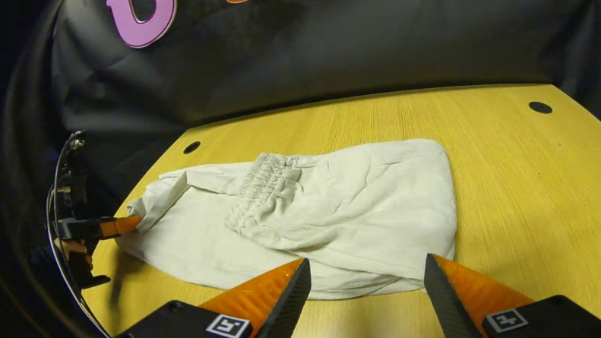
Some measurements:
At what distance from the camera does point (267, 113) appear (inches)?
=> 27.7 in
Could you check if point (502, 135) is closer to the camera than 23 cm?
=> no
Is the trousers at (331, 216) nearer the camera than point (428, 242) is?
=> no
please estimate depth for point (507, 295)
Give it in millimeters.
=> 66 mm
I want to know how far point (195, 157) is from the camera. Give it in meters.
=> 0.664 m
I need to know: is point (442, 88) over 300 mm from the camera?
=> yes
